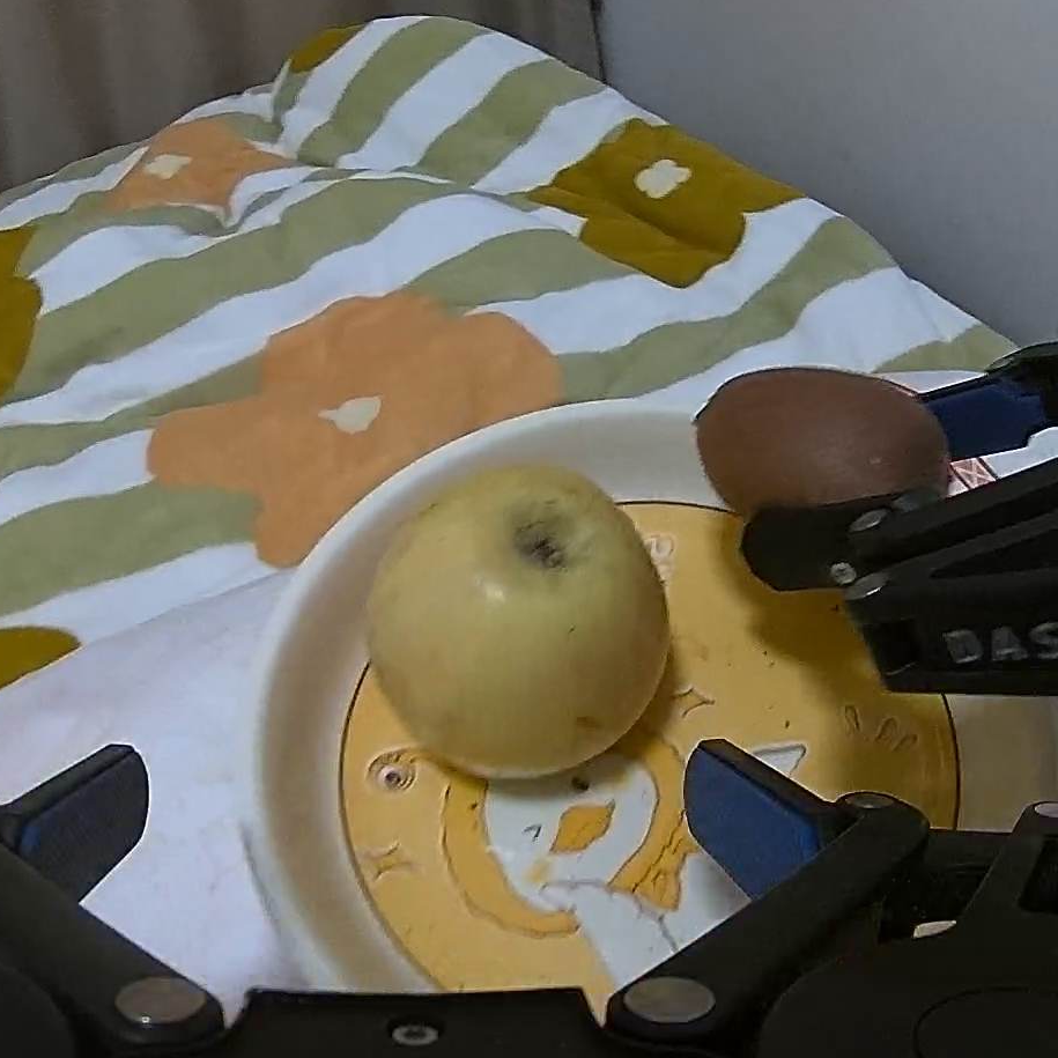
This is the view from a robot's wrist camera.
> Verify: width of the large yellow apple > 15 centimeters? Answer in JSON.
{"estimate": false}
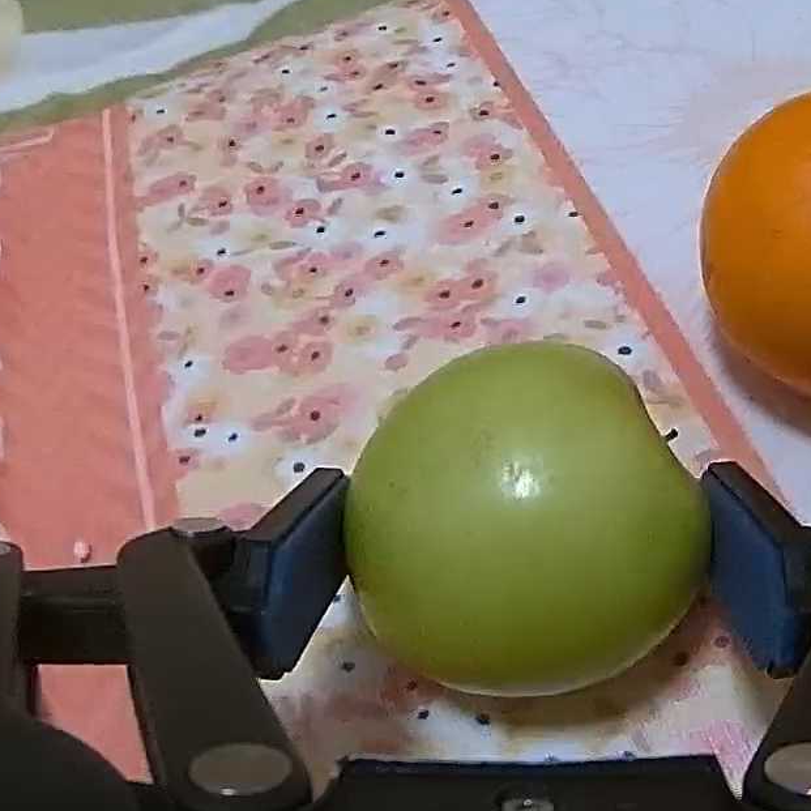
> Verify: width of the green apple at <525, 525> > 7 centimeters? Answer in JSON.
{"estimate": false}
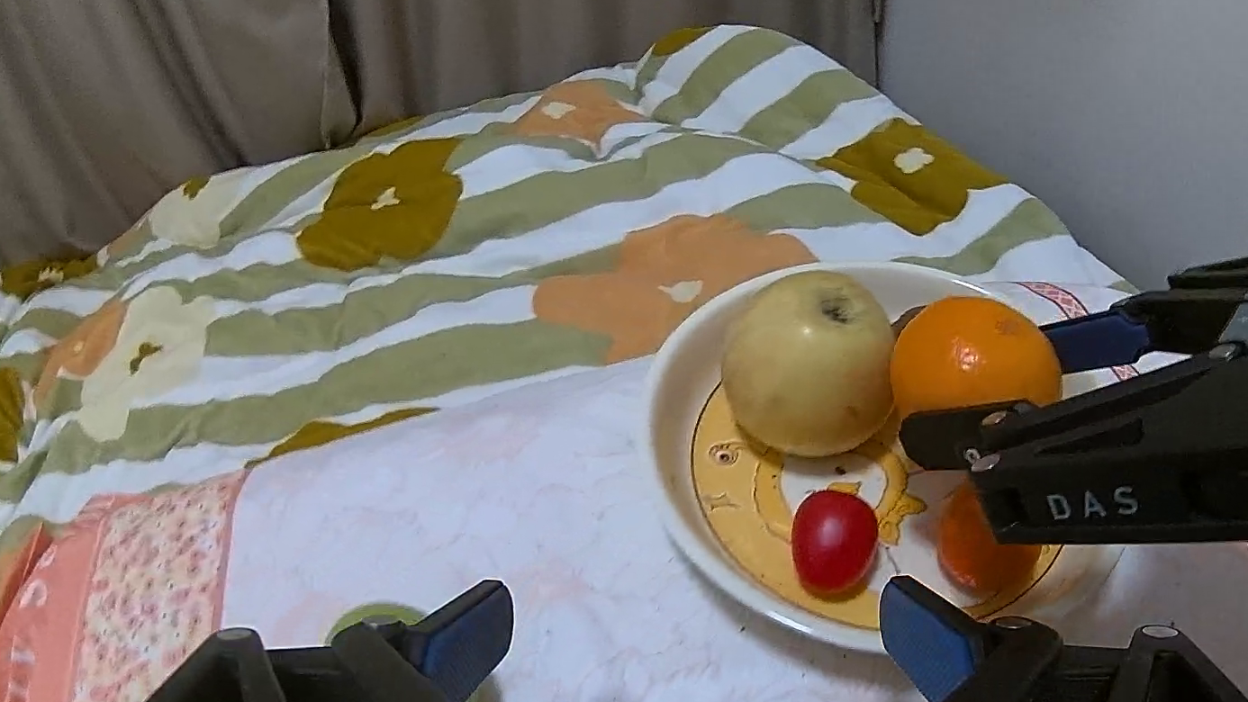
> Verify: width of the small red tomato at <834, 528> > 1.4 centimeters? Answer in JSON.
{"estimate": true}
